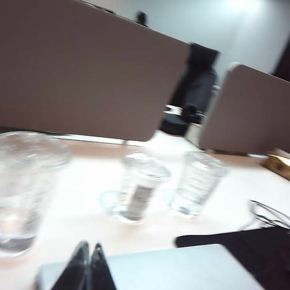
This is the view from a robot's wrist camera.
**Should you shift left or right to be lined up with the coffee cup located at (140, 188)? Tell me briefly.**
To center on the coffee cup located at (140, 188), the arm must translate right.

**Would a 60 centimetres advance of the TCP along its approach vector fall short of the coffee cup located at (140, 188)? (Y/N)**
N

